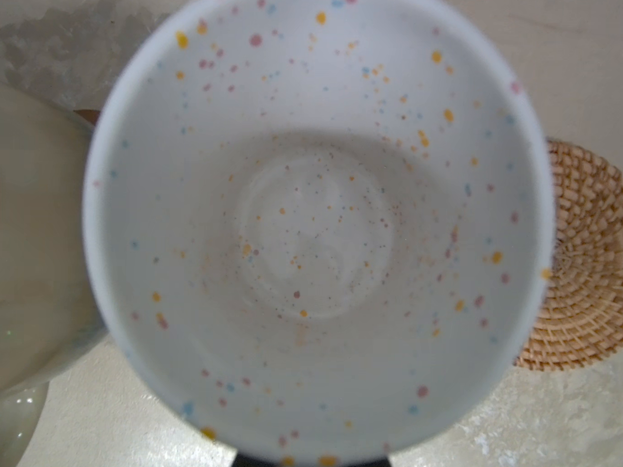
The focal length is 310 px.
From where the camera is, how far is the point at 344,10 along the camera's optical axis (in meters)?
0.063

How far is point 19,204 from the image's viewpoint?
7.5cm

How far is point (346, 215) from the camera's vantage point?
130mm

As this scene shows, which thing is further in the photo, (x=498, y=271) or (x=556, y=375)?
(x=556, y=375)

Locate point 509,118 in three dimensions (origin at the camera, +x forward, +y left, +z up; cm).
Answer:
(6.0, -3.9, 2.1)

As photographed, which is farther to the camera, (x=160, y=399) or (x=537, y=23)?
(x=537, y=23)

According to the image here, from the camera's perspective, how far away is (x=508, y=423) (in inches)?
6.17

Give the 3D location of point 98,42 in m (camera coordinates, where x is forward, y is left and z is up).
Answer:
(0.171, 0.121, 0.101)

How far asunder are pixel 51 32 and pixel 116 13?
0.127 ft

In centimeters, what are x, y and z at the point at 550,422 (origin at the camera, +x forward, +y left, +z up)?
(15.6, -12.0, -8.9)

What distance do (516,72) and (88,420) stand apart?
28.6cm

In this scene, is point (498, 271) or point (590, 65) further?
point (590, 65)

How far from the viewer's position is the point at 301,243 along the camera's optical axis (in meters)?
0.131

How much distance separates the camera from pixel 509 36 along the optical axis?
163 mm

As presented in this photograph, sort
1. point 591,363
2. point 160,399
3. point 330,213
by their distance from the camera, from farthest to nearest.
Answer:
point 591,363
point 330,213
point 160,399

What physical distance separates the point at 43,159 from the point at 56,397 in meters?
0.146

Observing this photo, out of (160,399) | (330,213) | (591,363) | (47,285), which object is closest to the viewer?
(160,399)

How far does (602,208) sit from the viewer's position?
6.03 inches

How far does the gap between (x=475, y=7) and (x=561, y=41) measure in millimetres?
48

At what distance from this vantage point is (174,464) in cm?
16.2

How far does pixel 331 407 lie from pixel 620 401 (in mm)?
180

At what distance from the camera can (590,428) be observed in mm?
155

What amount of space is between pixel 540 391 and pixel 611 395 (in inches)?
1.35
